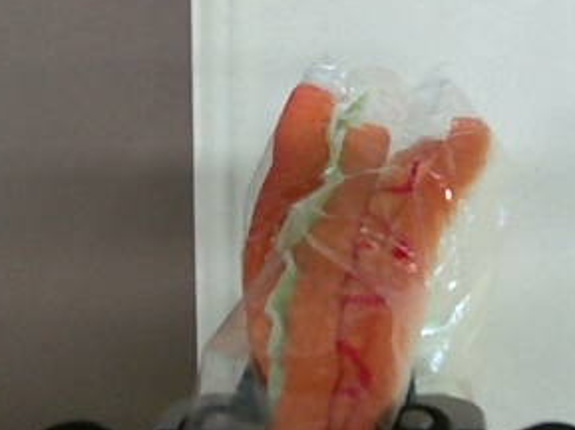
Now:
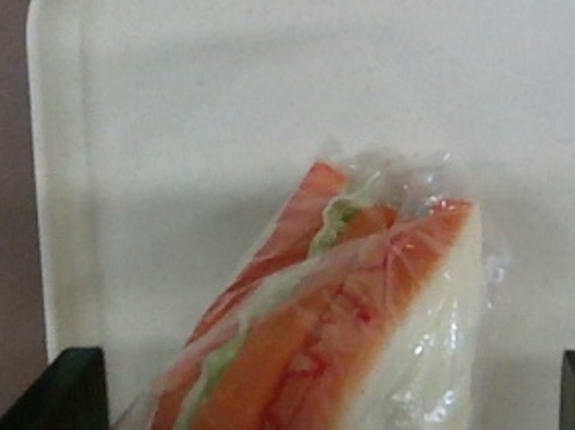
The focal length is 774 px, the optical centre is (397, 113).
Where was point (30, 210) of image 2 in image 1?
[180, 123]
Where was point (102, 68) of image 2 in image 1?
[245, 14]
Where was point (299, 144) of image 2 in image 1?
[400, 82]
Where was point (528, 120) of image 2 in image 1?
out of view
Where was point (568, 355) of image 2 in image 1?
on the gripper
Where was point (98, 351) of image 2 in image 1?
on the gripper
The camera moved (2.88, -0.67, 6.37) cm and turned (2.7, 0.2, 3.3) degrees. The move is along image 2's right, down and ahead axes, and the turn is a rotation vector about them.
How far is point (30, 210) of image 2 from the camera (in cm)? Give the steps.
Match in image 1: (180, 123)
Lens distortion: small
With the camera's turn undone = (180, 123) rotated by (-2.7, -0.2, -3.3) degrees = (179, 172)
Shift in x = 179 - 30 = 149 px
Pixels from centre = 179 - 397 = -218 px
Depth = (focal length * move right - pixels from centre * move ahead) / shift = (774 * 2.88 - (-218) * 6.37) / 149 = (2229.12 - (-1388.66)) / 149 = 3617.78 / 149 = 24.3 cm
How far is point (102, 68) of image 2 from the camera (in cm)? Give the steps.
Match in image 1: (245, 14)
Lens distortion: small
With the camera's turn undone = (245, 14) rotated by (-2.7, -0.2, -3.3) degrees = (239, 60)
Shift in x = 239 - 102 = 137 px
Pixels from centre = 239 - 397 = -158 px
Depth = (focal length * move right - pixels from centre * move ahead) / shift = (774 * 2.88 - (-158) * 6.37) / 137 = (2229.12 - (-1006.46)) / 137 = 3235.58 / 137 = 23.6 cm
